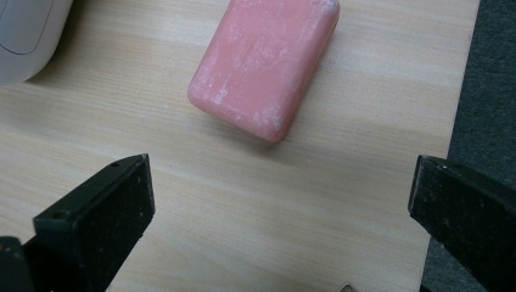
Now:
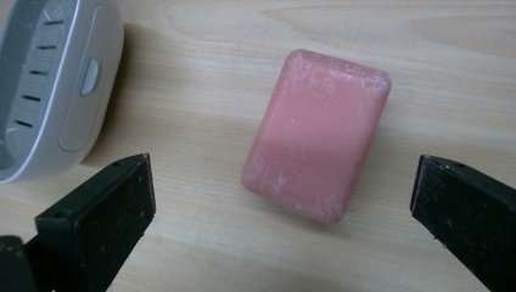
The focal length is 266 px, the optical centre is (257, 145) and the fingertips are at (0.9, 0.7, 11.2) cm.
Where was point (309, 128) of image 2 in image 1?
[255, 42]
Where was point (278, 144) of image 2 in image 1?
[224, 56]
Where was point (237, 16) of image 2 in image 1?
out of view
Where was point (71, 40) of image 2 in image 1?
out of view
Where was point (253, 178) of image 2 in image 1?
[198, 89]
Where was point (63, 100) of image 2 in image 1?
out of view
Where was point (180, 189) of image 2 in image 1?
[135, 112]
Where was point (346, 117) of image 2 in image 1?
[291, 33]
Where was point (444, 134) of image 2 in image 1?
[391, 68]
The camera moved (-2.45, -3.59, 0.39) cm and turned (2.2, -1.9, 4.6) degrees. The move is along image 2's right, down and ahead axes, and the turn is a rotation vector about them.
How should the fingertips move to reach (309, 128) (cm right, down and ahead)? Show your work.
In image 1: (255, 42)
Lens distortion: small
With the camera's turn undone = (255, 42) rotated by (-2.2, 1.9, -4.6) degrees = (256, 54)
Disparity in y = 54 − 128 = -74 px
Pixels from centre = 54 − 145 = -91 px
Depth = (focal length × move down − pixels from centre × move ahead) ÷ disparity = (266 × (-3.59) − (-91) × 0.39) ÷ (-74) = (-954.94 − (-35.49)) ÷ (-74) = -919.45 ÷ (-74) = 12.4 cm
Right of the camera = (x − centre x) × depth ÷ focal length = (309 − 257) × 12.4 ÷ 266 = 2.4 cm
Down from the camera = (y − centre y) × depth ÷ focal length = (128 − 145) × 12.4 ÷ 266 = -0.8 cm
From the fingertips = (right, down, depth) − fingertips = (2.4, -0.8, 12.4) − (0.9, 0.7, 11.2) = (1.5, -1.5, 1.2) cm
Between the fingers? no
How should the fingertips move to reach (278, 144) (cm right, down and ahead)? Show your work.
In image 1: (224, 56)
Lens distortion: small
With the camera's turn undone = (224, 56) rotated by (-2.2, 1.9, -4.6) degrees = (227, 70)
Disparity in y = 70 − 144 = -74 px
Pixels from centre = 70 − 145 = -75 px
Depth = (focal length × move down − pixels from centre × move ahead) ÷ disparity = (266 × (-3.59) − (-75) × 0.39) ÷ (-74) = (-954.94 − (-29.25)) ÷ (-74) = -925.69 ÷ (-74) = 12.5 cm
Right of the camera = (x − centre x) × depth ÷ focal length = (278 − 257) × 12.5 ÷ 266 = 1.0 cm
Down from the camera = (y − centre y) × depth ÷ focal length = (144 − 145) × 12.5 ÷ 266 = 0.0 cm
From the fingertips = (right, down, depth) − fingertips = (1.0, 0.0, 12.5) − (0.9, 0.7, 11.2) = (0.1, -0.7, 1.3) cm
Between the fingers? maybe
